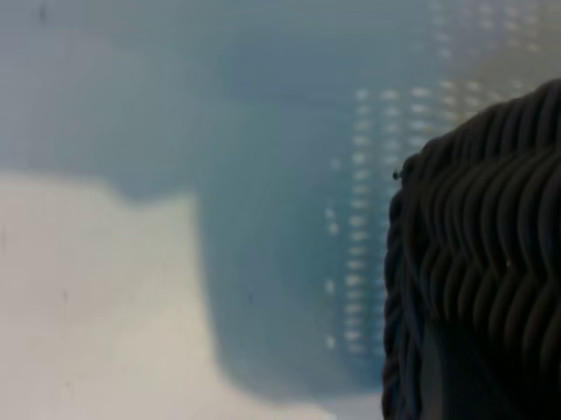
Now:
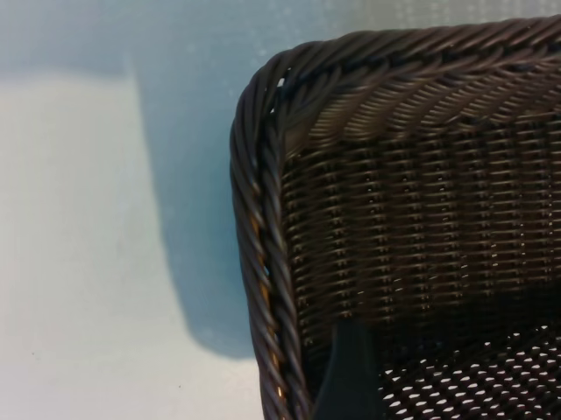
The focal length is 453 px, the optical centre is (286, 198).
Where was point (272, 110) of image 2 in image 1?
moved
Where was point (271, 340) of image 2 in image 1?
moved
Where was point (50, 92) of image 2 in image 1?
out of view
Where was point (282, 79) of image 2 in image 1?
moved
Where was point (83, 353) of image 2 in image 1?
out of view
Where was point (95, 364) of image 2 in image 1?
out of view
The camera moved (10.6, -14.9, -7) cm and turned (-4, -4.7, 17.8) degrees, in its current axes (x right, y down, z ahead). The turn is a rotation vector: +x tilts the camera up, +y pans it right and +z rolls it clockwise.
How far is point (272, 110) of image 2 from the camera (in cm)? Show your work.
Match in image 1: it moved, so can't triangulate
Depth by eye ~ 11.5 cm
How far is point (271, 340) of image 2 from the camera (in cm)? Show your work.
Match in image 1: it moved, so can't triangulate
Depth by eye ~ 12.3 cm
